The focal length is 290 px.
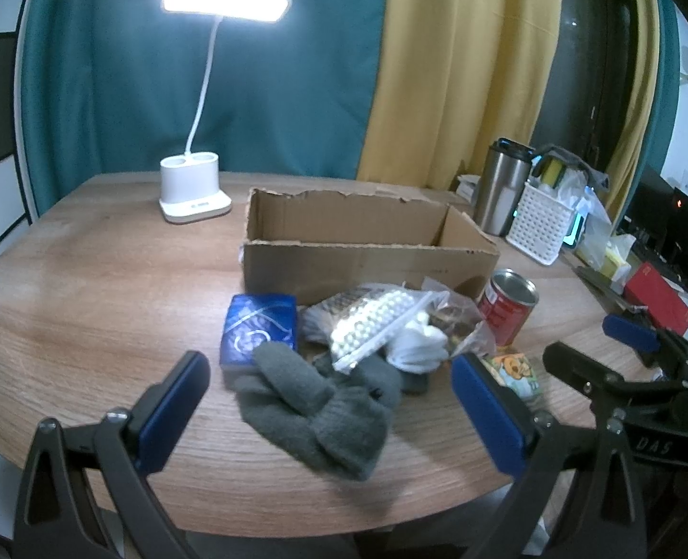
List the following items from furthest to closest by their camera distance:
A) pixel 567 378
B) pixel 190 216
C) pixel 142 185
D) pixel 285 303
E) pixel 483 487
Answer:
pixel 142 185 > pixel 190 216 > pixel 285 303 > pixel 483 487 > pixel 567 378

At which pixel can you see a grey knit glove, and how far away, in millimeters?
[324, 413], 157 millimeters

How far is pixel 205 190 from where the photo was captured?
389 millimetres

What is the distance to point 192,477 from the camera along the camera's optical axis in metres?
0.129

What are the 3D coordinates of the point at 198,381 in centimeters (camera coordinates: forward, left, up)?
(9.4, 5.3, -3.8)

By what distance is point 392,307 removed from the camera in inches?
7.85

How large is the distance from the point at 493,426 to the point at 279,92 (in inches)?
22.43

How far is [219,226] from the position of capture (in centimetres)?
36.0

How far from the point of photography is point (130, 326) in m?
0.203

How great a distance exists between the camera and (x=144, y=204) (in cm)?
37.4

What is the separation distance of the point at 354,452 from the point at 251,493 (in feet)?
0.223

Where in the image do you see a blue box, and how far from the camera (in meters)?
[258, 331], 0.209 meters

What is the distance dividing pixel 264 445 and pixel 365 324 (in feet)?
0.342

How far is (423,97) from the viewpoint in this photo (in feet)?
1.606

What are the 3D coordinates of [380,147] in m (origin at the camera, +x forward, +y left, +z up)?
(0.564, -0.079, 0.276)

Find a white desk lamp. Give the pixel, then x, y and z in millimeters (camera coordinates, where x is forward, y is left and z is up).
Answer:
(194, 188), at (372, 217, 133)

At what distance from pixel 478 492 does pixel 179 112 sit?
0.686 meters

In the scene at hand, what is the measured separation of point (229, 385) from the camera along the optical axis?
189mm

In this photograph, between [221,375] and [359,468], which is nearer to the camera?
[359,468]

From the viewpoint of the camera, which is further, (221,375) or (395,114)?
(395,114)
